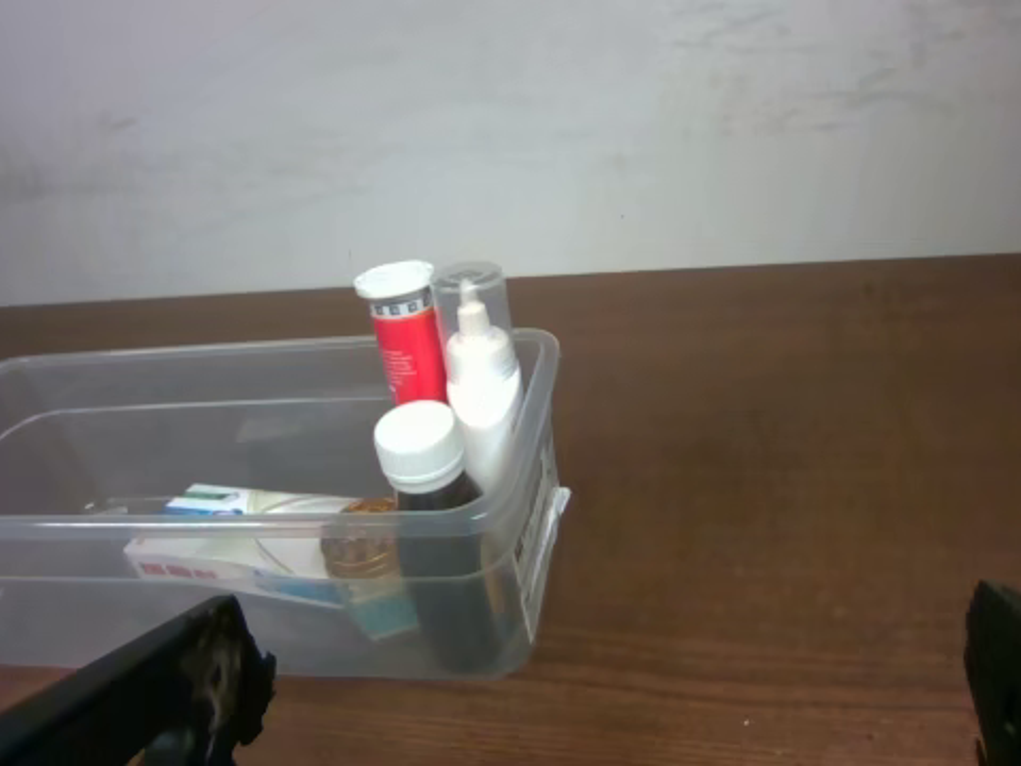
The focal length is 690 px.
Which object lies further away from the lens, the dark bottle located at (452, 588) or the box located at (64, 439)? box
Not the length, the width: how wide is the white cap located at (420, 445) in inches? Just the number. 1.3
Estimate the camera's range to the white cap located at (420, 445). Measure in inches. Just the number. 10.6
